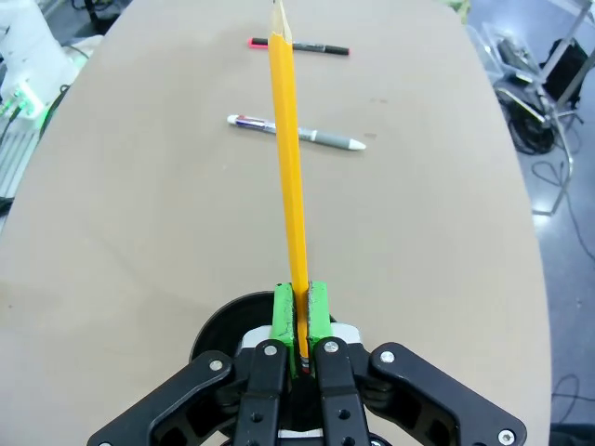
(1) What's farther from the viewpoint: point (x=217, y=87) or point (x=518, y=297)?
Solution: Point (x=217, y=87)
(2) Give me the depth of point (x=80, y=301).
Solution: Around 25.4 centimeters
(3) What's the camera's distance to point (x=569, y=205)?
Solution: Around 136.5 centimeters
